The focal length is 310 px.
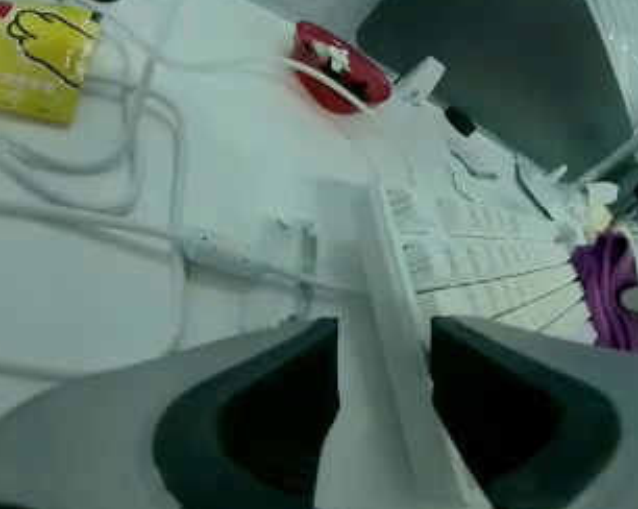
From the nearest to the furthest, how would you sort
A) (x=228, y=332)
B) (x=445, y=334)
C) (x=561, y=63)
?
1. (x=445, y=334)
2. (x=228, y=332)
3. (x=561, y=63)

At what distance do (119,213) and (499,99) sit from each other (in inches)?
18.68

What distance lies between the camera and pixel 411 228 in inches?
5.16

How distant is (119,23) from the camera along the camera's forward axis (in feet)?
0.464

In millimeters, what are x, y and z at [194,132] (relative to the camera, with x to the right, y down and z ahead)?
(-63, -57, 146)

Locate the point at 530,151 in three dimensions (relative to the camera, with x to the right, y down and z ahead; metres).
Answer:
(0.414, -0.188, 0.505)

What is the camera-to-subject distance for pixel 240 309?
0.120 metres

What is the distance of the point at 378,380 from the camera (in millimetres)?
135

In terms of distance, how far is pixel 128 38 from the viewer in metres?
0.141

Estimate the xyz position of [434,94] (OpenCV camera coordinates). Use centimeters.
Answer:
(14.8, -20.6, 35.4)

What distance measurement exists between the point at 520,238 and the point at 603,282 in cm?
14.0

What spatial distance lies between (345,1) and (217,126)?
0.837 feet

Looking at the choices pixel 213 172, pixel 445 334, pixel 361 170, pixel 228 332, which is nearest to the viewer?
pixel 445 334

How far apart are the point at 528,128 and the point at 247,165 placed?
1.708 feet

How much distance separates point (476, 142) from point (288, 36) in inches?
12.62

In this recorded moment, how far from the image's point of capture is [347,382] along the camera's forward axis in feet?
0.421

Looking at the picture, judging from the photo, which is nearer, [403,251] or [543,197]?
[403,251]

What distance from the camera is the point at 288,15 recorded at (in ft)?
0.936

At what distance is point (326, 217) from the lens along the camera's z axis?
0.168 meters

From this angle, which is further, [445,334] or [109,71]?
[109,71]

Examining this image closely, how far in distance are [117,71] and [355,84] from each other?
0.607ft

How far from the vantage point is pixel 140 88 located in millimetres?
120

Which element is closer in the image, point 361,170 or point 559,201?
point 361,170
